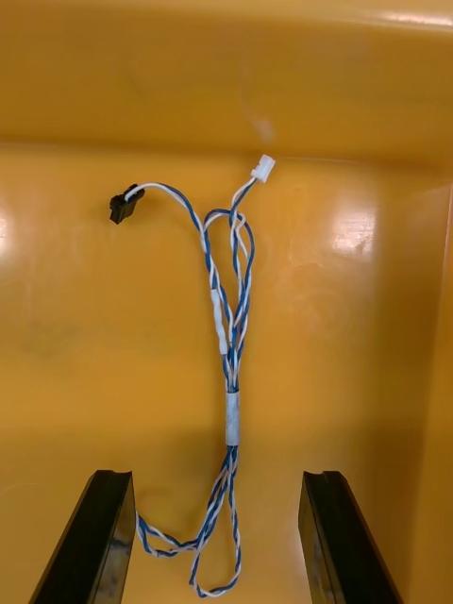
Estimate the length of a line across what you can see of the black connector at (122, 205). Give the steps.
True size ≈ 1.3 cm
Edges: (110, 214), (144, 190)
Size in pixels = √((144 − 110)² + (214 − 190)²) = 42 px
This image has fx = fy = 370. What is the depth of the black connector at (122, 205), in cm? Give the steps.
Depth = focal length × true size ÷ size in pixels = 370 × 1.3 ÷ 42 = 11.5 cm
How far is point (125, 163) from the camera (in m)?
0.124
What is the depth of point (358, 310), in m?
0.138
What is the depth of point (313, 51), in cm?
7.2
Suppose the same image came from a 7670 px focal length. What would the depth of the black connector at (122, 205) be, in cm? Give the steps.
Depth = focal length × true size ÷ size in pixels = 7670 × 1.3 ÷ 42 = 237.4 cm
